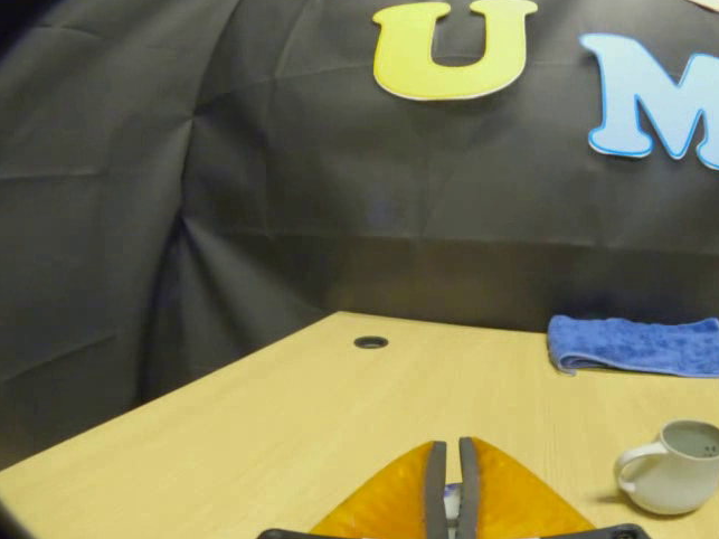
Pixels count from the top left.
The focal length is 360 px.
Input: What is the Euclidean distance between the bench at (266,437) and the spot at (178,239) (centimetres)? Round it.
Output: 62 centimetres
Input: How far do you reckon the open teapot at (678,465) is from the folded blue cloth at (641,343) (centimetres)? Round it.
Output: 40 centimetres
Input: quick check: the bench at (266,437) or the folded blue cloth at (641,343) closer to cam?
Output: the bench
Input: Which is the more faraway one, the spot at (579,141) or the open teapot at (678,465)?
Output: the spot at (579,141)
Input: How far away from the viewer does the spot at (549,86) sit (centimetres)? Round it.
Output: 55 centimetres
